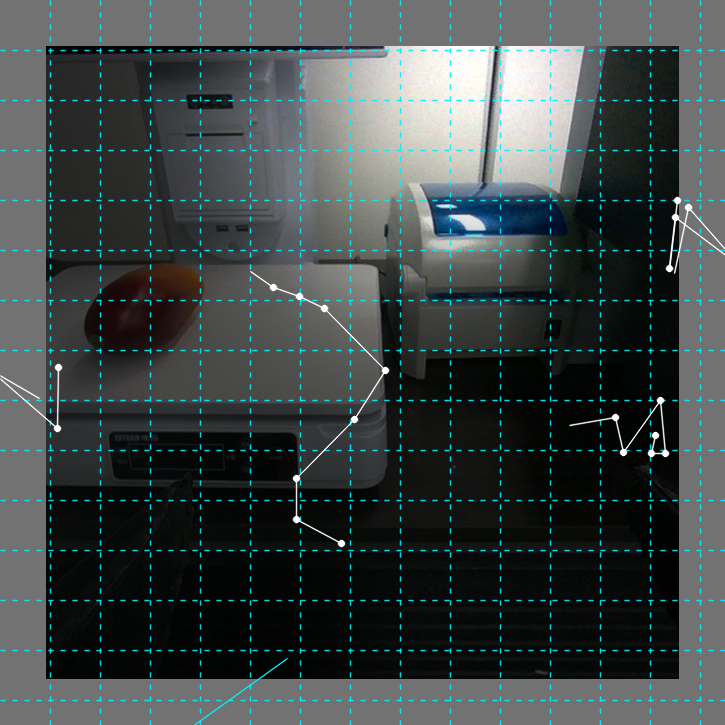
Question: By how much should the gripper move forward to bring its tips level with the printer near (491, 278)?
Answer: Roughly 40 cm.

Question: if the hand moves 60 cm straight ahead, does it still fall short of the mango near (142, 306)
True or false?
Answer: False.

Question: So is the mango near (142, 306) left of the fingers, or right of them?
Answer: Left.

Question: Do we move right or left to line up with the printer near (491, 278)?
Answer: Right.

